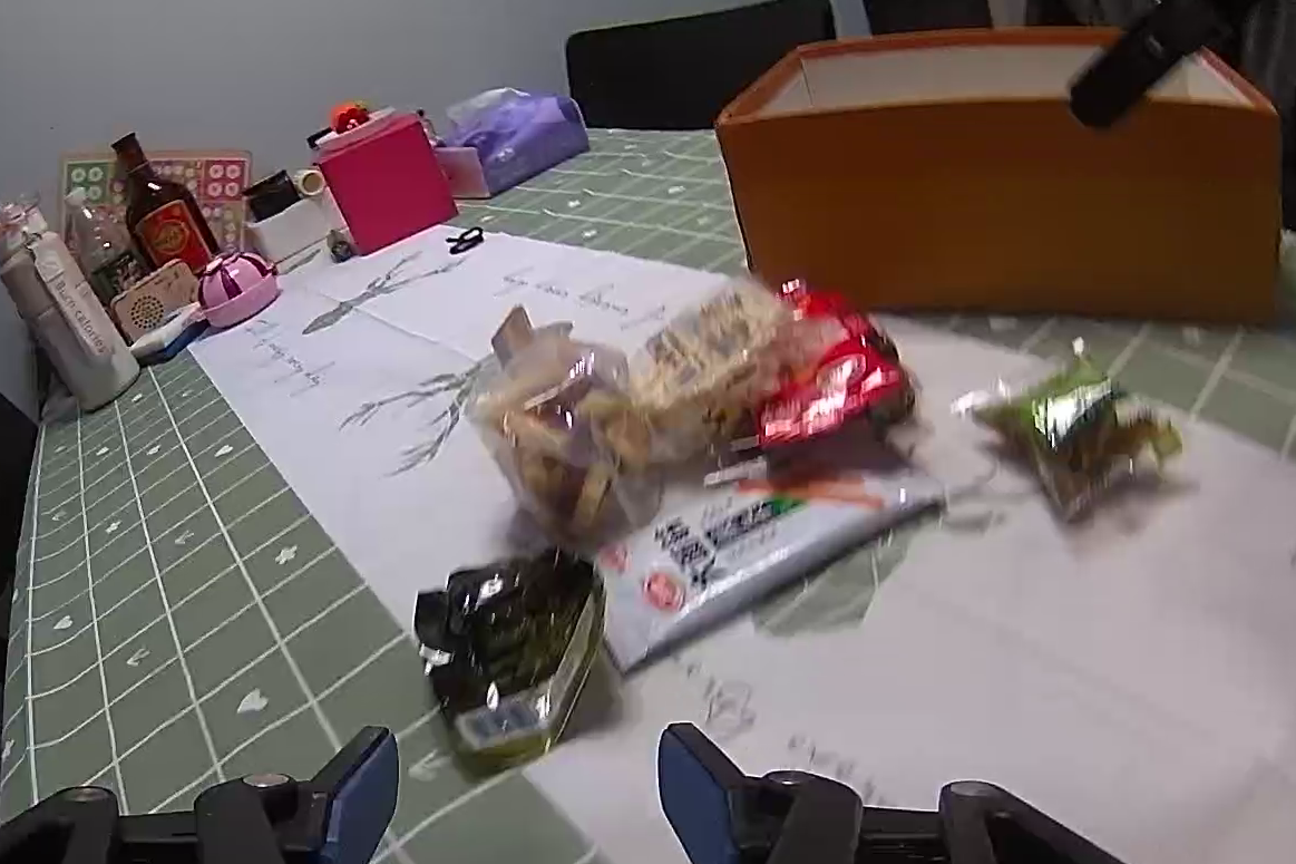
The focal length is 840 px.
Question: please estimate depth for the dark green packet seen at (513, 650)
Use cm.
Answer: ~28.3 cm

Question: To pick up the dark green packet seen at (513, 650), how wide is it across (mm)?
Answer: ~61 mm

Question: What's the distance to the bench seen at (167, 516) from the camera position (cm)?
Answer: ~52.8 cm

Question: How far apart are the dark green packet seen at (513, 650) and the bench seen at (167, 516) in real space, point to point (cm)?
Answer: ~34.6 cm

